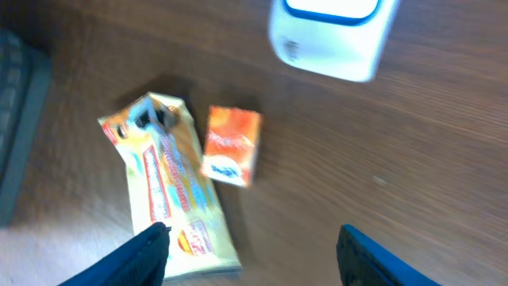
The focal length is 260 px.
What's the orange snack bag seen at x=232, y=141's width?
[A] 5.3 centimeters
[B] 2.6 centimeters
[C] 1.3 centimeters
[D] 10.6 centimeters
A
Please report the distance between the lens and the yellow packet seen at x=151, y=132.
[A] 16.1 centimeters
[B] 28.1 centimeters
B
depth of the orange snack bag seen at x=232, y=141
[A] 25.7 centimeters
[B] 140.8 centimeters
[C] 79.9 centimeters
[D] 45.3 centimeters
A
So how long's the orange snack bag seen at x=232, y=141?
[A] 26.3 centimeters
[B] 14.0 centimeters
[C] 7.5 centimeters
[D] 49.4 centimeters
C
